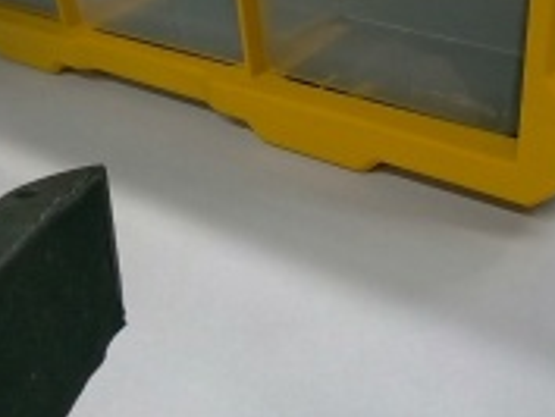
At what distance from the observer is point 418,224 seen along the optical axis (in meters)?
0.230

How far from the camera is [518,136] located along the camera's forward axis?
0.207 metres

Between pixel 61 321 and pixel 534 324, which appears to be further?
pixel 534 324

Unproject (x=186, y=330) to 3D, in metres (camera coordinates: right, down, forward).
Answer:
(-0.025, 0.035, 0.205)

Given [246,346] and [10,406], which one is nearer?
[10,406]

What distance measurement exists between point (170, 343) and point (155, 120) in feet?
0.447

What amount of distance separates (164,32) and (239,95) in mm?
62

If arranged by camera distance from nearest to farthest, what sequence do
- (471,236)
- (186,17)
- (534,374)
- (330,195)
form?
1. (534,374)
2. (471,236)
3. (330,195)
4. (186,17)

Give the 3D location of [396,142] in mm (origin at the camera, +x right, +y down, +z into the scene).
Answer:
(43, -23, 239)

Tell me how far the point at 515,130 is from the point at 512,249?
4.1 cm

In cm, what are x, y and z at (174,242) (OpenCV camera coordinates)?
(-3.4, 1.1, 23.9)

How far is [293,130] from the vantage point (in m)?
0.269

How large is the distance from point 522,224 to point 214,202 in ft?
0.360

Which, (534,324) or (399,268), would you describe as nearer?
(534,324)

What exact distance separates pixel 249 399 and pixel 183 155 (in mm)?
129

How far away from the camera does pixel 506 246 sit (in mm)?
215

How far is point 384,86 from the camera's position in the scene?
0.824 ft

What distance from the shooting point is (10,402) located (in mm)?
75

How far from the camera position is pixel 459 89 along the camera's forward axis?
0.755 feet

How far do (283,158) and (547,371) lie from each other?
0.137 metres

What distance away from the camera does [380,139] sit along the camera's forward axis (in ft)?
0.795

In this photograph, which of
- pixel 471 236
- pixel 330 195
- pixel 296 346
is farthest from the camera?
pixel 330 195

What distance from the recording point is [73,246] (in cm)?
8.5
